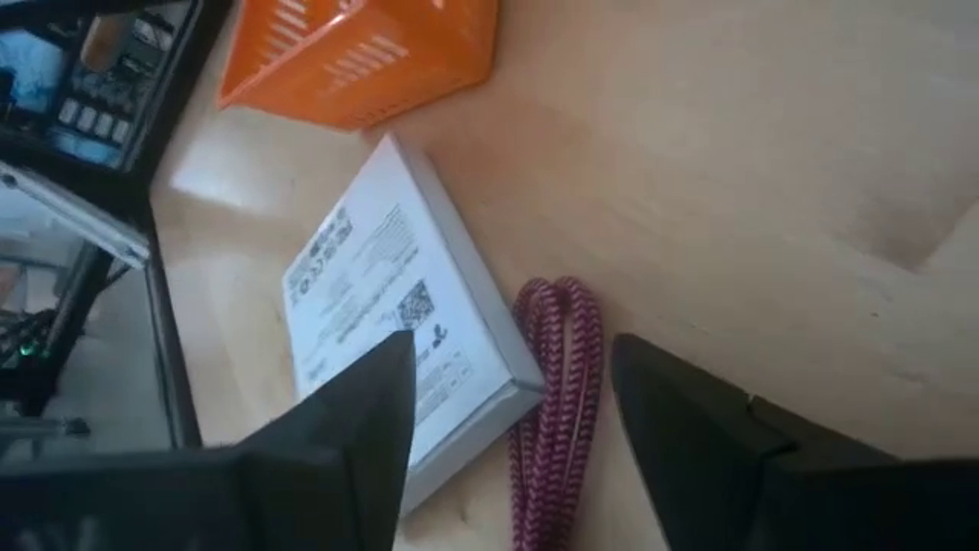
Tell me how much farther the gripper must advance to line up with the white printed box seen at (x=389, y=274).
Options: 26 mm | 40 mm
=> 40 mm
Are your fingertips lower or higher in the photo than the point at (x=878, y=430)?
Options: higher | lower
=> higher
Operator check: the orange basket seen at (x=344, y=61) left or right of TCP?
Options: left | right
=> left
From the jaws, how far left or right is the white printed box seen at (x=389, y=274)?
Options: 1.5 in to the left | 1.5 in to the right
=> 1.5 in to the left
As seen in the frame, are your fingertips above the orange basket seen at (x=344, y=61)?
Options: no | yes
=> no
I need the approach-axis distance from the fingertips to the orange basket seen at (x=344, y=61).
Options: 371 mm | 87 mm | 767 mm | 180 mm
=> 87 mm
